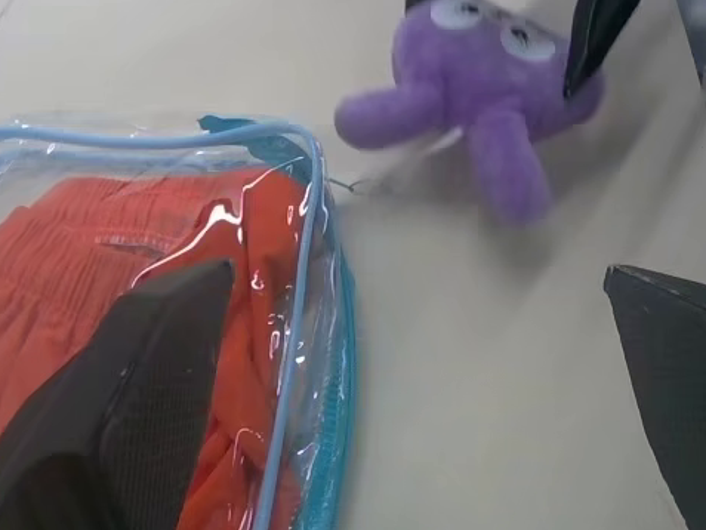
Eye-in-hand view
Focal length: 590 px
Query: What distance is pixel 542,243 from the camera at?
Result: The camera is 21.7cm from pixel 542,243.
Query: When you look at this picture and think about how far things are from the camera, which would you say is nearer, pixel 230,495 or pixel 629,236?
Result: Pixel 230,495 is nearer.
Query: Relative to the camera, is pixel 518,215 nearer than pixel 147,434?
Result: no
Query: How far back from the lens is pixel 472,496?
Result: Pixel 472,496 sits about 17.9cm away.
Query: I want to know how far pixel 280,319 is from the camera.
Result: Depth: 20.4cm.
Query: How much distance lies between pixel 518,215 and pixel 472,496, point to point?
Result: approx 9.4cm
